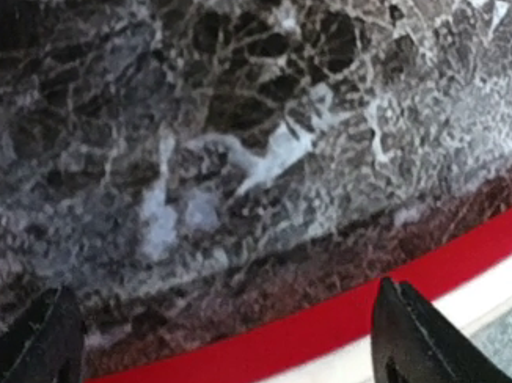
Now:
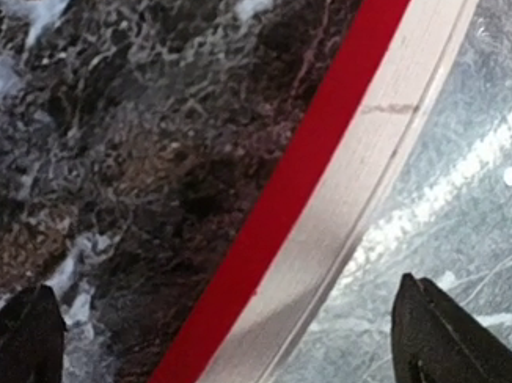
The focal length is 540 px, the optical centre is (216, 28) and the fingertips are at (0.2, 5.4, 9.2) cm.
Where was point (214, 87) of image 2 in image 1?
[355, 270]
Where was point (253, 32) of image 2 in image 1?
[398, 236]
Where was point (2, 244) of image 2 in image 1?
[129, 347]
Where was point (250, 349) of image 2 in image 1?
out of view
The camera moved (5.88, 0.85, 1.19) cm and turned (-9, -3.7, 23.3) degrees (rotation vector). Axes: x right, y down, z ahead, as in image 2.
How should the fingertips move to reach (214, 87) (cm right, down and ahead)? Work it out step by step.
Match in image 1: (355, 270)
Lens distortion: too large to triangulate
Estimated depth: about 11.1 cm
Right of the camera = (x - centre x) * depth / focal length = (214 - 216) * 11.1 / 540 = 0.0 cm
Down from the camera = (y - centre y) * depth / focal length = (87 - 28) * 11.1 / 540 = 1.2 cm
From the fingertips = (right, down, depth) - fingertips = (0.0, 1.2, 11.1) - (0.2, 5.4, 9.2) = (-0.2, -4.2, 1.9) cm
Is that point where the fingertips would close? no
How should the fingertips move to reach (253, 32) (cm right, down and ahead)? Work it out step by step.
Match in image 1: (398, 236)
Lens distortion: too large to triangulate
Estimated depth: about 11.3 cm
Right of the camera = (x - centre x) * depth / focal length = (253 - 216) * 11.3 / 540 = 0.8 cm
Down from the camera = (y - centre y) * depth / focal length = (32 - 28) * 11.3 / 540 = 0.1 cm
From the fingertips = (right, down, depth) - fingertips = (0.8, 0.1, 11.3) - (0.2, 5.4, 9.2) = (0.6, -5.3, 2.1) cm
Is that point where the fingertips would close? no
